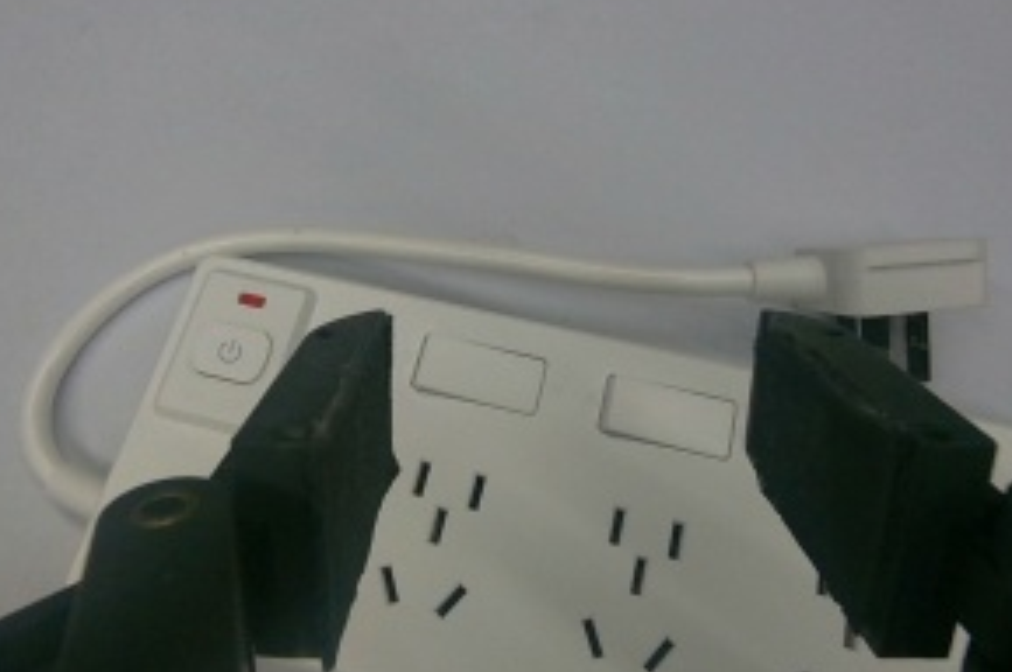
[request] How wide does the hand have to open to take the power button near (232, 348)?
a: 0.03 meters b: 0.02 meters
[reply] b: 0.02 meters
